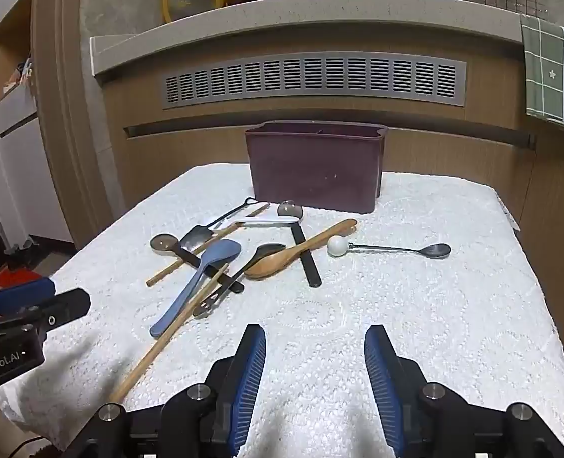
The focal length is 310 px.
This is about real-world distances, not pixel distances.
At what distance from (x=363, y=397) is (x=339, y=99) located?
462mm

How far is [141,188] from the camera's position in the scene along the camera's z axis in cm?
73.5

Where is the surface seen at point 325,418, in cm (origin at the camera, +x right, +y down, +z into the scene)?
(2.5, 11.9, 16.6)

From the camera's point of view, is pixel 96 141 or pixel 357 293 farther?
pixel 96 141

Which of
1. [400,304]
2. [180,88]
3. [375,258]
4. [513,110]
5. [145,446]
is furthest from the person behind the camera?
[180,88]

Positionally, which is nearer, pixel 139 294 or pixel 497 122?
pixel 139 294

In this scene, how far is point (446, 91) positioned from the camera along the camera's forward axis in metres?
0.42

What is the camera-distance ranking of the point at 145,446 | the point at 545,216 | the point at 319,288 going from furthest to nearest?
the point at 545,216
the point at 319,288
the point at 145,446

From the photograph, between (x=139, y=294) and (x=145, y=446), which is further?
(x=139, y=294)

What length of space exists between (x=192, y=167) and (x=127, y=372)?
0.52 metres

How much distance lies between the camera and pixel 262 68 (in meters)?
0.51

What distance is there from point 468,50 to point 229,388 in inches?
21.60

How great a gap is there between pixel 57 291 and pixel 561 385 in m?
0.52

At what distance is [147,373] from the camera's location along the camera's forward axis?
20.5cm

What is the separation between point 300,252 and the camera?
32.1cm

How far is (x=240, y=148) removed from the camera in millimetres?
601

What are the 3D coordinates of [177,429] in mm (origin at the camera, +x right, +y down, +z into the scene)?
(-27, 48, 61)

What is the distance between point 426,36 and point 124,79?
641mm

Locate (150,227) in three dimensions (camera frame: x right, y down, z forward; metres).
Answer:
(-0.190, -0.005, 0.418)

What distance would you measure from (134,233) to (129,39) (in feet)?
1.49

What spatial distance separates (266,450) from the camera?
0.15 m

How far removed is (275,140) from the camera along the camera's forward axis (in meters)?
0.40

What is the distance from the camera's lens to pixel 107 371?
0.21m
